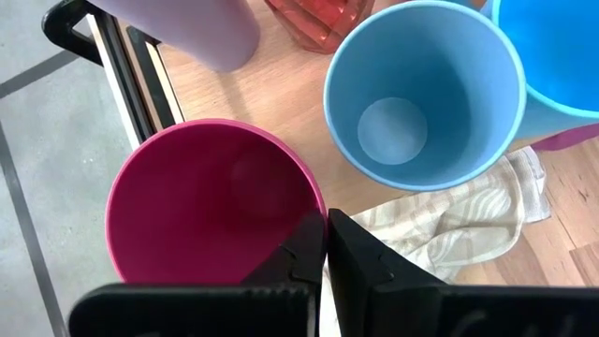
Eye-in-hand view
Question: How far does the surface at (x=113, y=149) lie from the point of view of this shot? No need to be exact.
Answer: 56 in

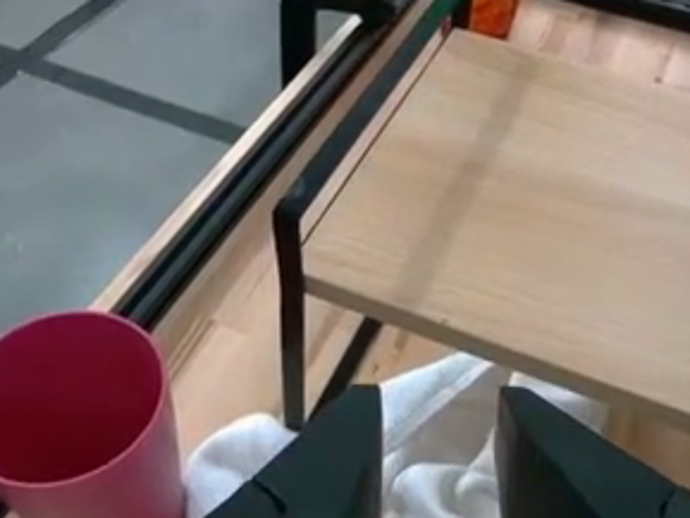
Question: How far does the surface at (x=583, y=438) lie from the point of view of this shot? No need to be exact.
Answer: 3 in

